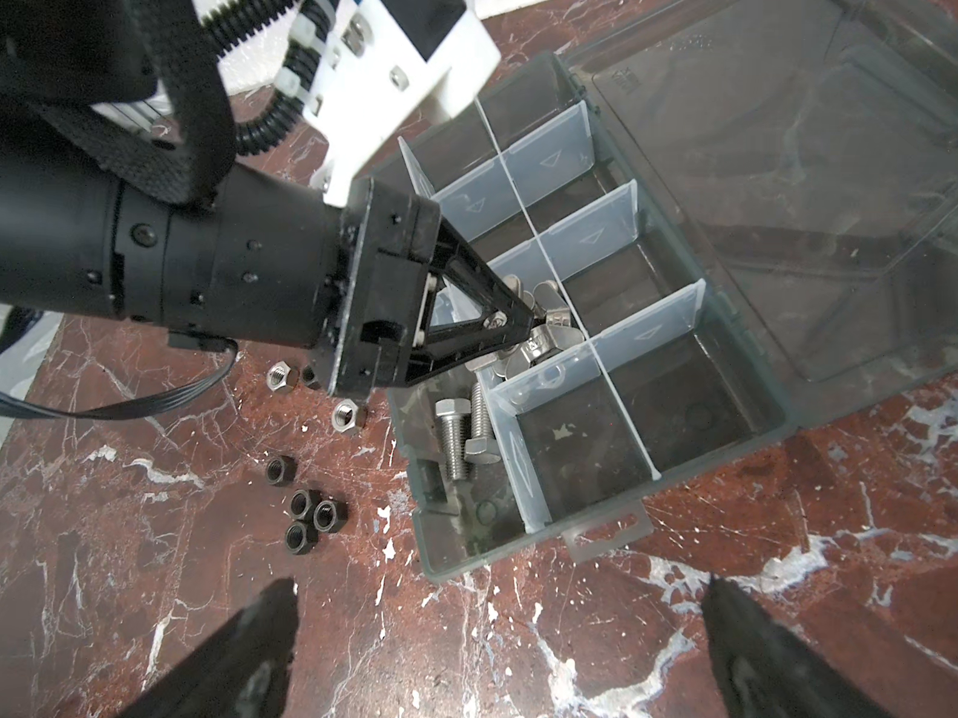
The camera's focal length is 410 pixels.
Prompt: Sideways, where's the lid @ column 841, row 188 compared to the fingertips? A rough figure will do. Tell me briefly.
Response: Taken left-right from the claw, the lid @ column 841, row 188 is located 22 cm right.

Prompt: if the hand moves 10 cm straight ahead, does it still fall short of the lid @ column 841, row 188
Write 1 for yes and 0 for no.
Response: 1

